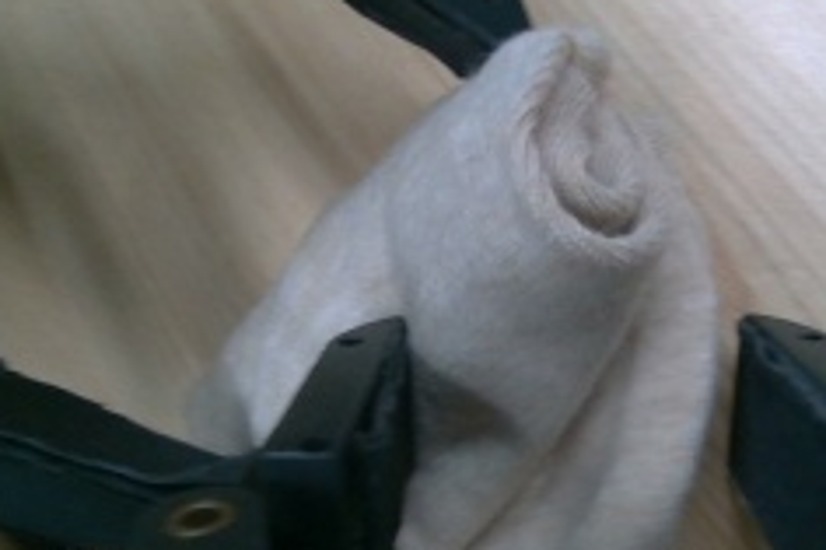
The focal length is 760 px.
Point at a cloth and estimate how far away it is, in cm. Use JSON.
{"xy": [516, 236], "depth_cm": 7.4}
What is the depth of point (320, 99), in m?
0.147
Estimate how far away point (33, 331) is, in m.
0.157
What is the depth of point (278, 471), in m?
0.060
